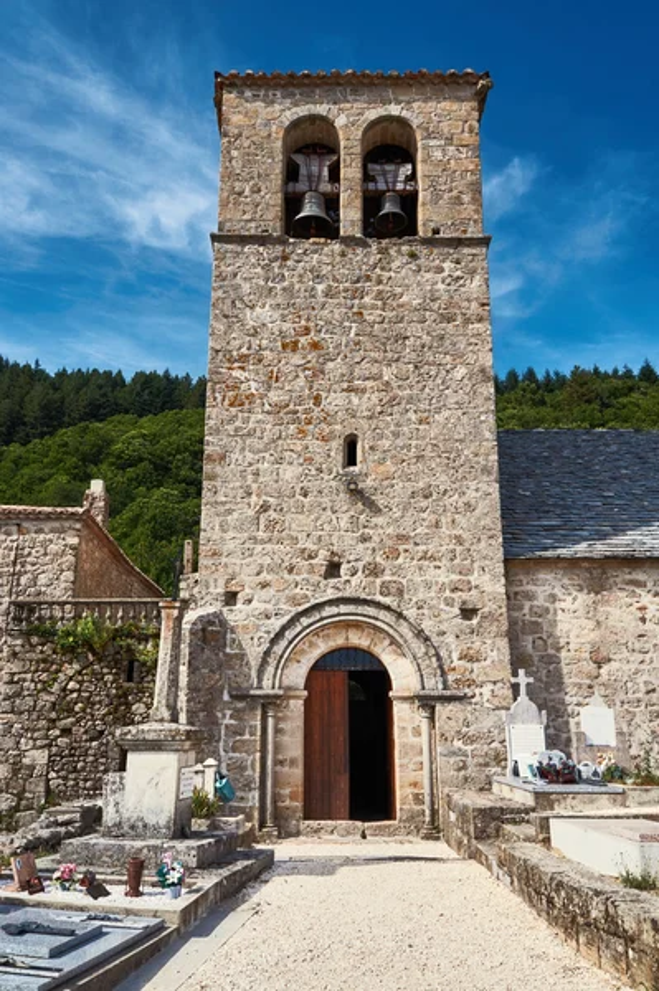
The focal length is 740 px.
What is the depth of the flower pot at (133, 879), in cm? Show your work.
Edges: (136, 856), (133, 897)
Real span ≈ 29.8 cm
Span in the image = √((136 - 133)² + (897 - 856)²) = 41 px
Depth = focal length · real span / span in the image = 740 · 29.8 / 41 = 537.9 cm
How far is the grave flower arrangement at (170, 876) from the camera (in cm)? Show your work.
Edges: (170, 853), (171, 898)
Real span ≈ 33.0 cm
Span in the image = √((171 - 170)² + (898 - 853)²) = 45 px
Depth = focal length · real span / span in the image = 740 · 33.0 / 45 = 542.7 cm
